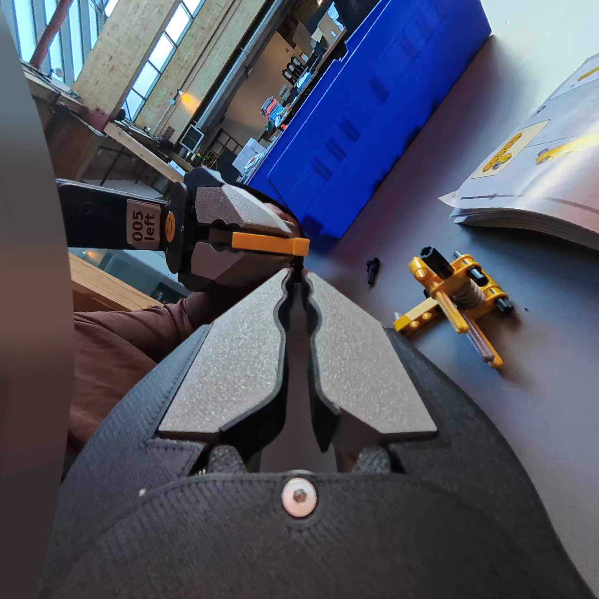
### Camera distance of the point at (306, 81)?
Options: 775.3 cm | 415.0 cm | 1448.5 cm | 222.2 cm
415.0 cm

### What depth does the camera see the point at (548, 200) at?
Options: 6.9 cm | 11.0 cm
11.0 cm

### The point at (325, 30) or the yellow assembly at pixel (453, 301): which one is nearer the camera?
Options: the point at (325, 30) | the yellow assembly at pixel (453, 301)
the yellow assembly at pixel (453, 301)

